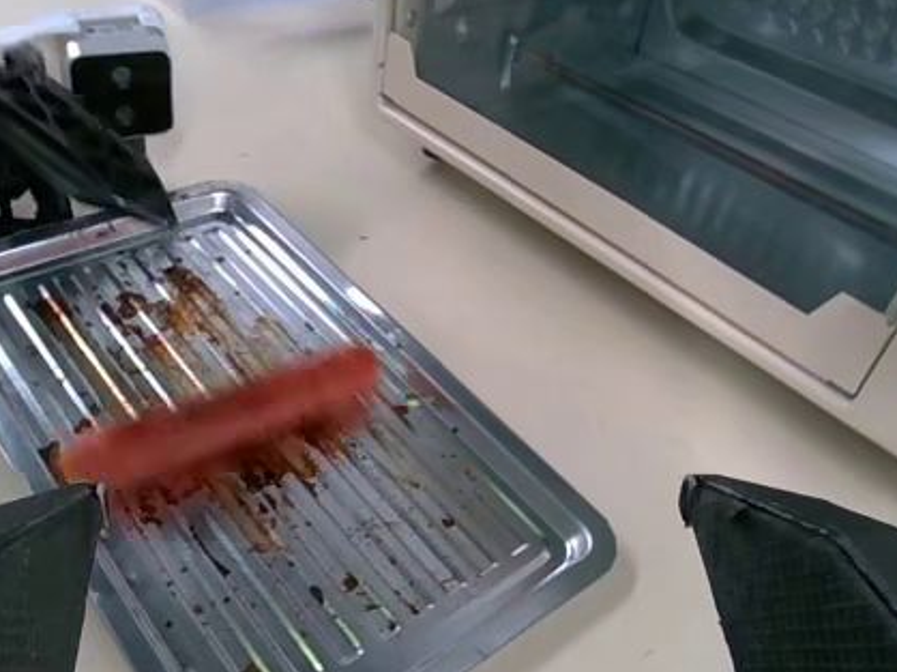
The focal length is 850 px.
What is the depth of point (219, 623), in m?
0.24
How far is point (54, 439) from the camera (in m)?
0.28
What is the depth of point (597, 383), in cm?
31.8
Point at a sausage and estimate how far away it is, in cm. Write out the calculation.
Position in the image: (166, 447)
Edges: (65, 480), (378, 377)
Size in the image = sqrt((378 - 65)**2 + (480 - 377)**2) = 330 px
Real size ~ 11.4 cm
Distance = focal length * real size / size in the image = 850 * 11.4 / 330 = 29.4 cm
